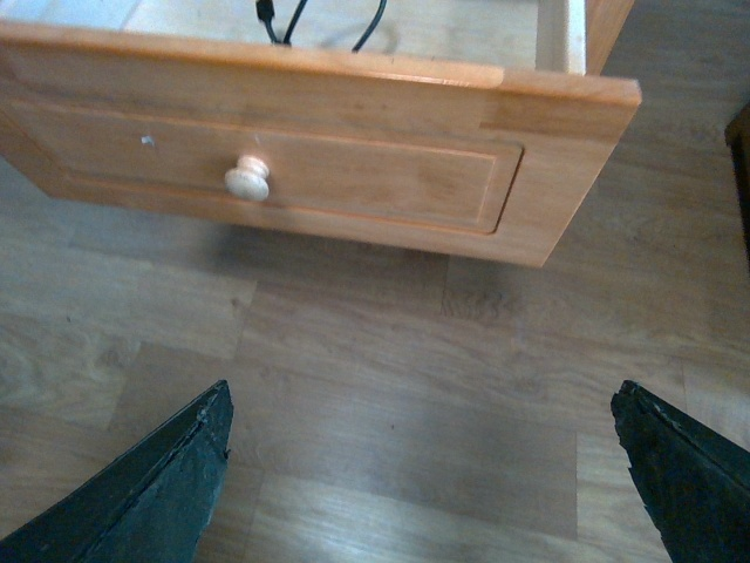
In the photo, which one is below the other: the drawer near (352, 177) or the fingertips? the fingertips
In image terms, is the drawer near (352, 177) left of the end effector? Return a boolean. true
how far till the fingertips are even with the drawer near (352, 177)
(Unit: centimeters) 18.8
